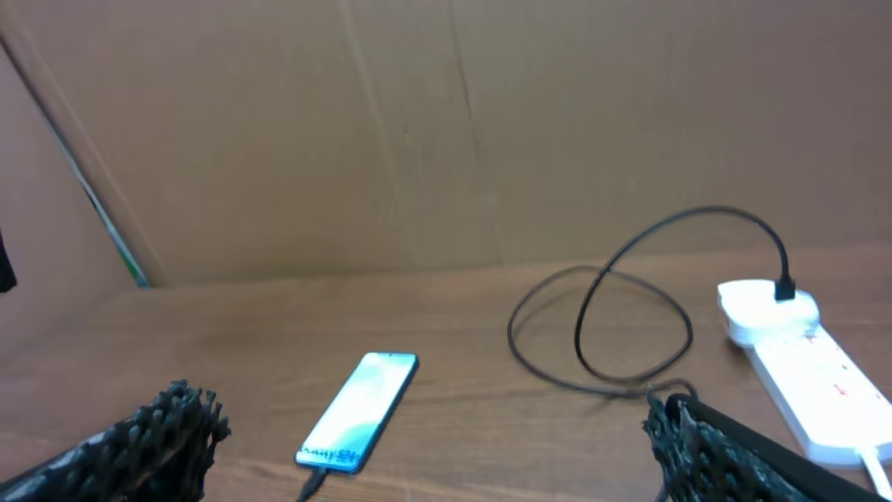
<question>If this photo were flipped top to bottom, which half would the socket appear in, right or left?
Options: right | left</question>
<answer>right</answer>
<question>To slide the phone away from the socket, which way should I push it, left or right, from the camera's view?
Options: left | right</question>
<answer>left</answer>
